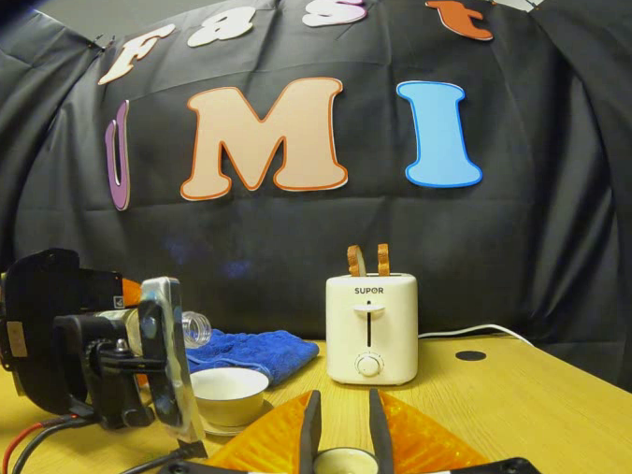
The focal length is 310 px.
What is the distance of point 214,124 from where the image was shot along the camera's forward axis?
2.090 feet

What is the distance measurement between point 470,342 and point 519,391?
25.6 centimetres

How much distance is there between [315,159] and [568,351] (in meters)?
0.780

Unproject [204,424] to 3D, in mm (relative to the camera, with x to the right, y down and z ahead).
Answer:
(-126, 217, 238)

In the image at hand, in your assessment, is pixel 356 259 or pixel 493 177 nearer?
pixel 356 259

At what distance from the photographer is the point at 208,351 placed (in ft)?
1.460

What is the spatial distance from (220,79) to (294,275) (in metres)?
0.612

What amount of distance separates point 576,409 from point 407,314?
0.878 feet

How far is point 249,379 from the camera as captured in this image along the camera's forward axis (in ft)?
0.924

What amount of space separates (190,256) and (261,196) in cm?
23.7

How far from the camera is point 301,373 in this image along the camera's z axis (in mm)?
433

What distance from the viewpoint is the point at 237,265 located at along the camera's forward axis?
650mm

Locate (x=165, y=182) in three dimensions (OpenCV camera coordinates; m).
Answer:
(-0.374, -0.159, 0.663)

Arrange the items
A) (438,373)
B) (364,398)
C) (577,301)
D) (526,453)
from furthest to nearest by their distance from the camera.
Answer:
(577,301)
(438,373)
(364,398)
(526,453)

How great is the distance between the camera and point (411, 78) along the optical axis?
60.6cm

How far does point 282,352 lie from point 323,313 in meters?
0.221

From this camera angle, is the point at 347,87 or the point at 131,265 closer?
the point at 347,87

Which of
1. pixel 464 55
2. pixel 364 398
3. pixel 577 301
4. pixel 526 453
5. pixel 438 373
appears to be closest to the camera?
pixel 526 453

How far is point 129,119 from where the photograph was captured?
27.19 inches

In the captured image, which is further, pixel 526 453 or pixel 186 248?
pixel 186 248

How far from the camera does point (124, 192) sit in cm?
63.5

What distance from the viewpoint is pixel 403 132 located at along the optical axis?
60.0cm

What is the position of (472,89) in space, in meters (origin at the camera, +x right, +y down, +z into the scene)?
(0.366, -0.428, 0.576)
